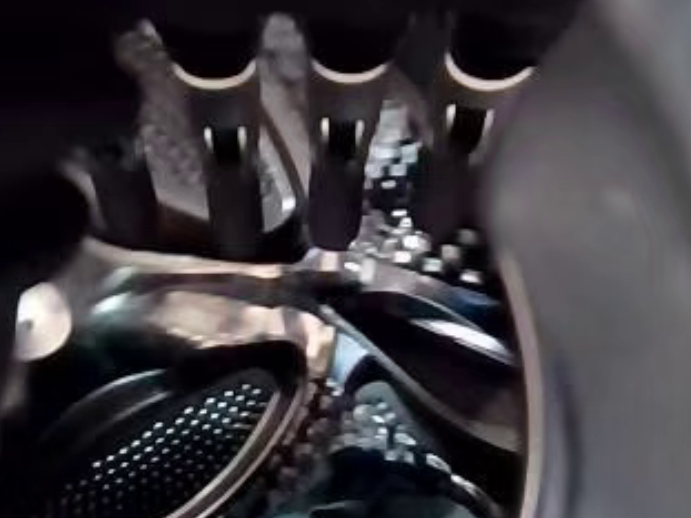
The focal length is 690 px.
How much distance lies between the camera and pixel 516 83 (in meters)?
0.124

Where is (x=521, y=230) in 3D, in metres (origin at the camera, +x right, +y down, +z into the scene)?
(0.039, -0.006, 0.158)

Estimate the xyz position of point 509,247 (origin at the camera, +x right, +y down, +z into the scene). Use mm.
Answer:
(36, -2, 158)

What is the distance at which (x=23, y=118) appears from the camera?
5.5 cm

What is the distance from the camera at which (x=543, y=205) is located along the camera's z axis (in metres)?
0.159

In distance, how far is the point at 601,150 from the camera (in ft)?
0.522

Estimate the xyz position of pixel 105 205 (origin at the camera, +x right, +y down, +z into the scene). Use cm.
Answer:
(-6.2, -1.3, 18.4)

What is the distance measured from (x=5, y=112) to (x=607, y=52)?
0.134m

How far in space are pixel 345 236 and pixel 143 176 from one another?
58 millimetres

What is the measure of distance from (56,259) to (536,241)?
0.117 metres

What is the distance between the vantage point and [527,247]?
0.517ft

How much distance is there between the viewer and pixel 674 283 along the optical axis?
0.519ft

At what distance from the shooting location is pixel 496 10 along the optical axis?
8.2 centimetres

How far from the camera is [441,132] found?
0.133 meters

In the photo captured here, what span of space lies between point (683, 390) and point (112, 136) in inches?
5.49

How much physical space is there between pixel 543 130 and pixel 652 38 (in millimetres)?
28

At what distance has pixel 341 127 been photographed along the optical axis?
0.139m
